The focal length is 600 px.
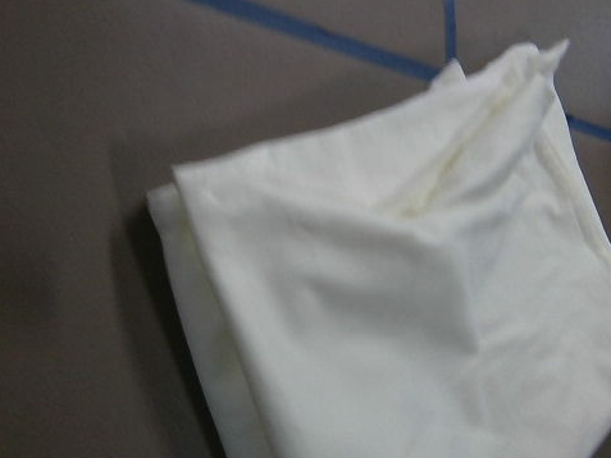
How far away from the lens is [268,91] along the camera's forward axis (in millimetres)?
253

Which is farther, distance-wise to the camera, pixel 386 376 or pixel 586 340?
pixel 586 340

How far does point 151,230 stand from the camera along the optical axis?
0.730ft

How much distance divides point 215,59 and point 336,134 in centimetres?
6.7

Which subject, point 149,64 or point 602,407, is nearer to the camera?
point 149,64

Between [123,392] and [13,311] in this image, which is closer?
[13,311]

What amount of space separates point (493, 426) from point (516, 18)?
24.7 cm

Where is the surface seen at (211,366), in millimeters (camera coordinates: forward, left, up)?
(233, 37, -54)

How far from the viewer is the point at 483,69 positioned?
13.76 inches

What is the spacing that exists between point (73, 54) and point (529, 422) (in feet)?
1.060

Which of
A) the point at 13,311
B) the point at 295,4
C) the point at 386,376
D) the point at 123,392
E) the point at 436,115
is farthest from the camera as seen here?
the point at 436,115

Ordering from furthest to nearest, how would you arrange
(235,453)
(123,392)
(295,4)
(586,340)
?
(586,340) > (295,4) > (235,453) > (123,392)

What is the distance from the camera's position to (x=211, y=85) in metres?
0.237

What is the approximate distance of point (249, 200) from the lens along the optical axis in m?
0.238

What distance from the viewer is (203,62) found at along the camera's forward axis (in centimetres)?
23.5

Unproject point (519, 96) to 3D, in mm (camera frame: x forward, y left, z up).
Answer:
(363, -130, 80)

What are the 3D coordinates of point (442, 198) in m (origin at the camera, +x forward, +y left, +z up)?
(0.314, -0.072, 0.016)

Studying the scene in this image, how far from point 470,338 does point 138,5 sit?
9.27 inches

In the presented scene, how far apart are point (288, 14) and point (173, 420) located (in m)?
0.176

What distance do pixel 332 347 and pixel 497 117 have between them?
177 mm

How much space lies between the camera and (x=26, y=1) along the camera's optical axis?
0.194 meters

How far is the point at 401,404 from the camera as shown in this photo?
291 mm

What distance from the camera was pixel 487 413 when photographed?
1.108ft
